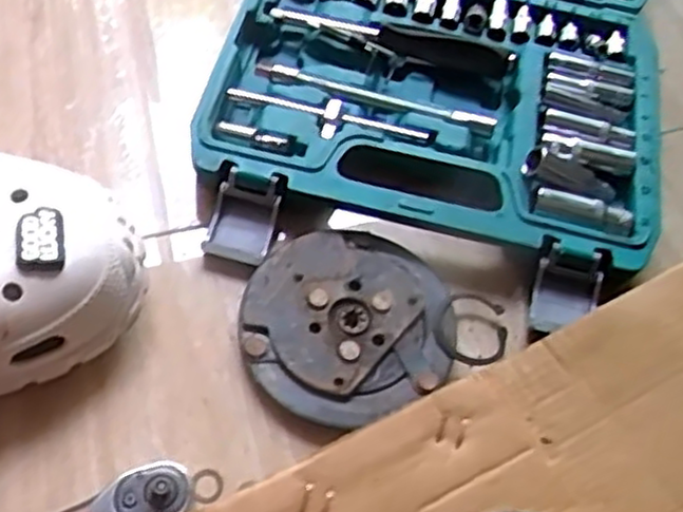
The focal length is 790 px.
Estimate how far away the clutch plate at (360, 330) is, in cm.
37.9
